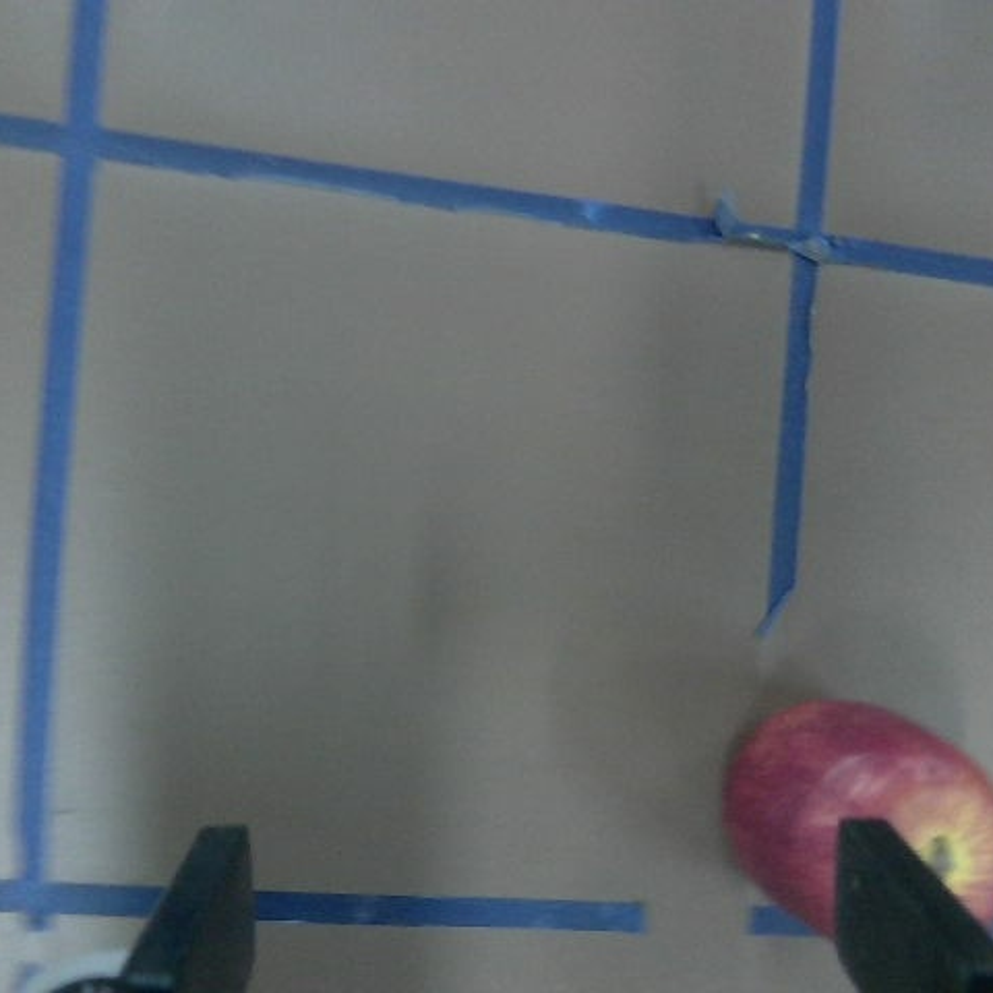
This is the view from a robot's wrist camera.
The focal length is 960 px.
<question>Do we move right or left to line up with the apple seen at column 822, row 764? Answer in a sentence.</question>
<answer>To line up with the apple seen at column 822, row 764, the gripper must shift right.</answer>
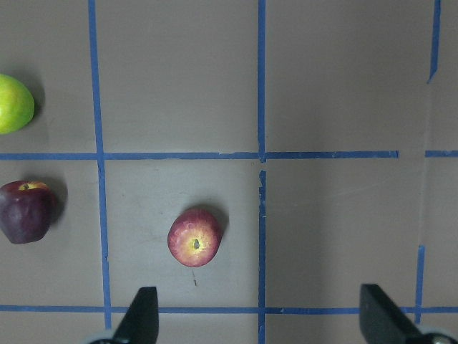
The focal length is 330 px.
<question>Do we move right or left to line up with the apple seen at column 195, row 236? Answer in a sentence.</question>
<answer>To line up with the apple seen at column 195, row 236, the gripper must shift left.</answer>
